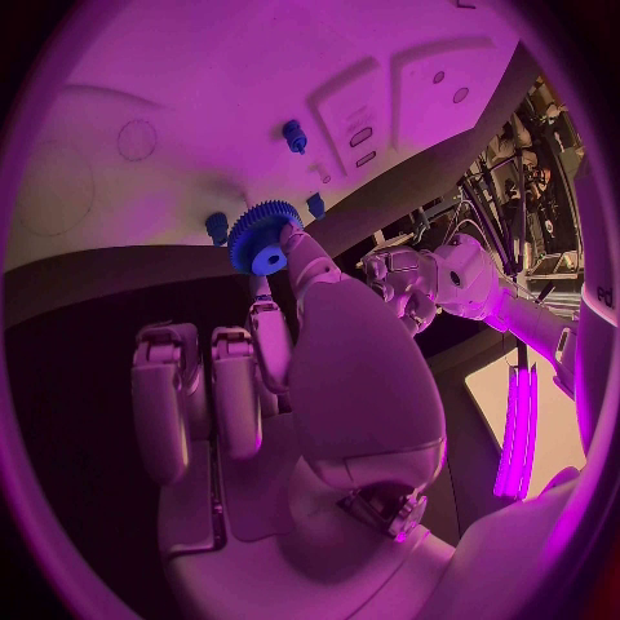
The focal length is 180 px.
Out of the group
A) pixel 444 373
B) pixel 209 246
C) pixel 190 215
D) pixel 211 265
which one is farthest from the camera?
pixel 444 373

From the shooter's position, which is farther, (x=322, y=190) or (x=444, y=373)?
(x=444, y=373)

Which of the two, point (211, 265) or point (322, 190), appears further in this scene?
point (211, 265)

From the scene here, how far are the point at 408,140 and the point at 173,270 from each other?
327mm

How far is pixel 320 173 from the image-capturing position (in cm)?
15.3

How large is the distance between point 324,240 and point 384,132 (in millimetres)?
299

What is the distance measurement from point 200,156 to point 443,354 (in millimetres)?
3515

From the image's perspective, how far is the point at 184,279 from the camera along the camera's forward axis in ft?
0.773

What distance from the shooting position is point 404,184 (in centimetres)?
27.7

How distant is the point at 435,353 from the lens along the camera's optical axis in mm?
2604

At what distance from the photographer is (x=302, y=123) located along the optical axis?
10.0 cm

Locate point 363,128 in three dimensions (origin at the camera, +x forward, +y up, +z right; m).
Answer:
(0.113, 0.124, 0.050)

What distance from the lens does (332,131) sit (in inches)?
4.24

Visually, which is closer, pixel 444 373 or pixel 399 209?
pixel 399 209

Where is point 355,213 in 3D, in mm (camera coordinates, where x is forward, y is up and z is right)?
(335, 162, 106)

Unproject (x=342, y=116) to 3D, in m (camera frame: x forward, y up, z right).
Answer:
(0.097, 0.115, 0.028)

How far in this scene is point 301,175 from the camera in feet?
0.513

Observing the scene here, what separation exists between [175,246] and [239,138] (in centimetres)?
12.1

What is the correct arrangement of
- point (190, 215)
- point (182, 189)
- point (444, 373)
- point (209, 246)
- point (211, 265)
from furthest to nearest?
point (444, 373), point (211, 265), point (209, 246), point (190, 215), point (182, 189)

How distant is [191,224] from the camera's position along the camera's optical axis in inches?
5.36

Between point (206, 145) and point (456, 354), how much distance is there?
3.437m

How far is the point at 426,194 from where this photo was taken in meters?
0.383
